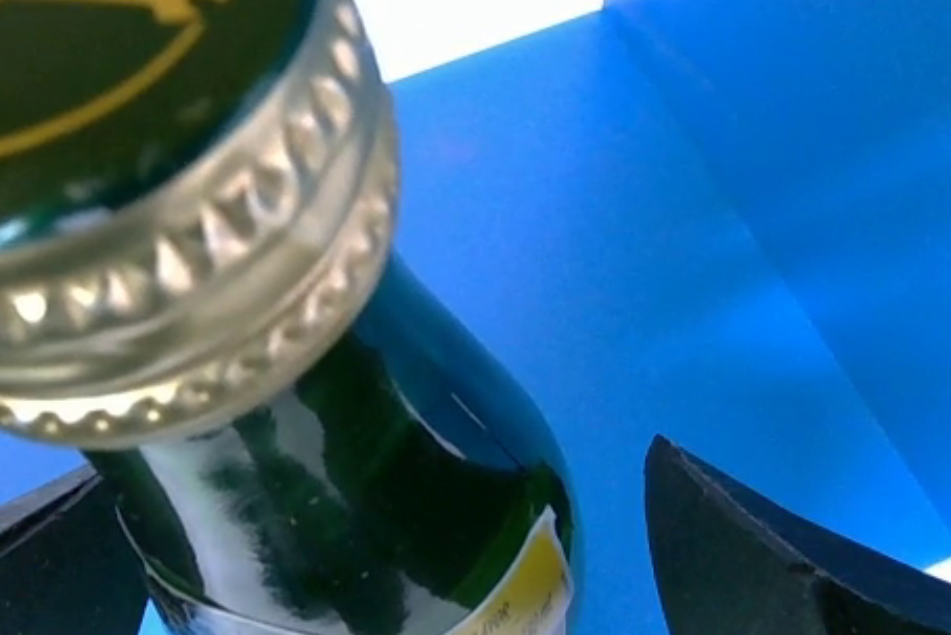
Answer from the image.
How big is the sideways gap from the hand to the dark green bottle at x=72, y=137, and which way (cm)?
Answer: left by 2.0
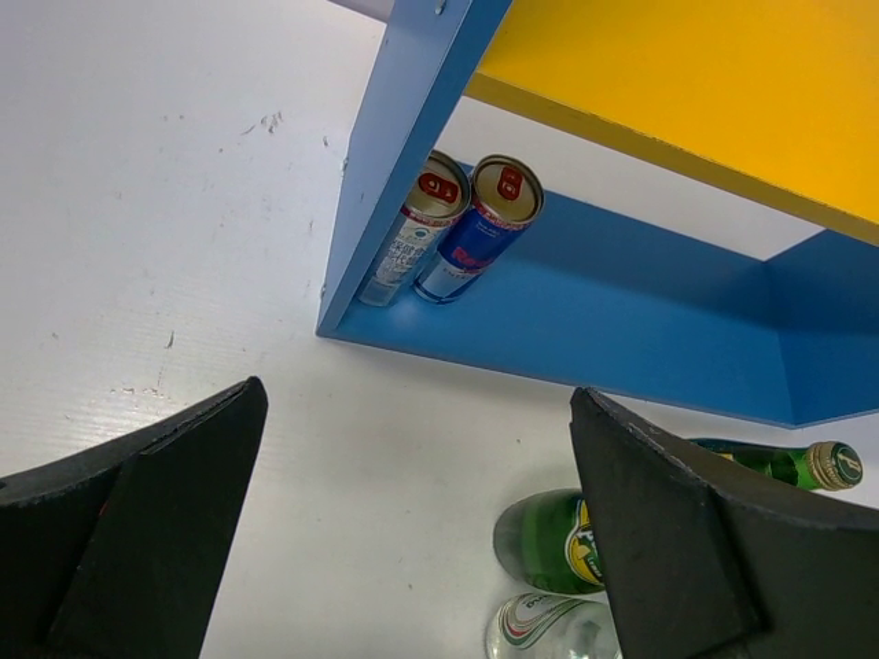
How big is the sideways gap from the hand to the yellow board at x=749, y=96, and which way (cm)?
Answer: right by 14.4
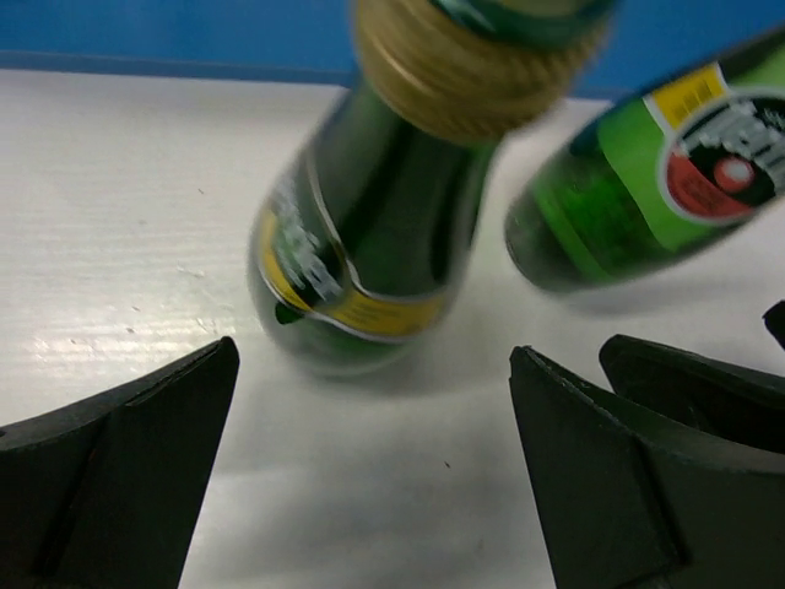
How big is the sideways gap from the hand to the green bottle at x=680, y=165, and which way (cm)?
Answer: right by 9.4
